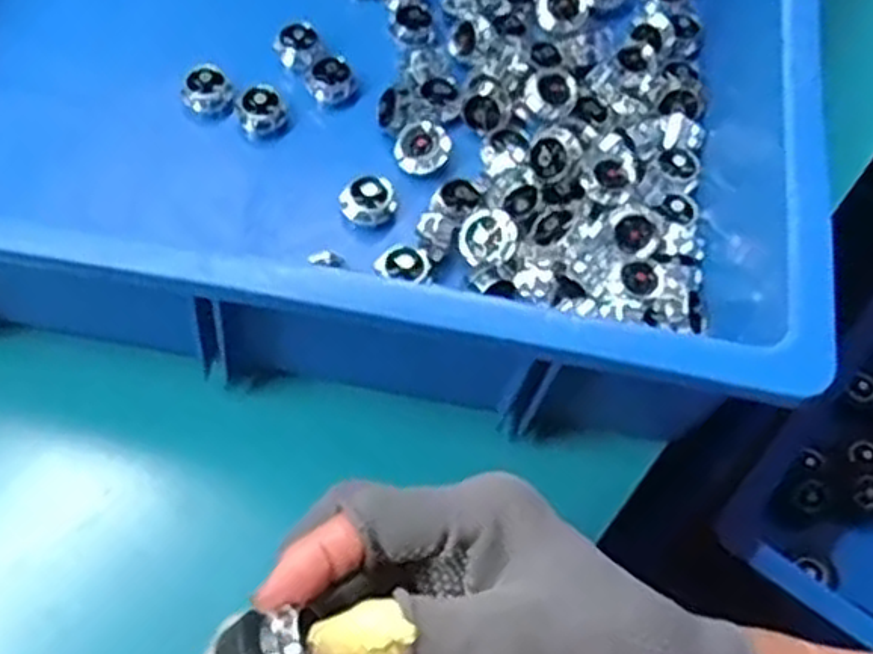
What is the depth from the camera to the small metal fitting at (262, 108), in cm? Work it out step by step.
Edges: (262, 83), (262, 140)
Real size across the line of sight: about 2.8 cm
Size in pixels = 140 - 83 = 57 px
Focal length: about 960 px
Depth = focal length * real size / size in pixels = 960 * 2.8 / 57 = 47.2 cm
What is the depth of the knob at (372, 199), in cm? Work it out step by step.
Edges: (338, 202), (397, 202)
Real size across the line of sight: about 2.8 cm
Size in pixels = 397 - 338 = 59 px
Depth = focal length * real size / size in pixels = 960 * 2.8 / 59 = 45.6 cm
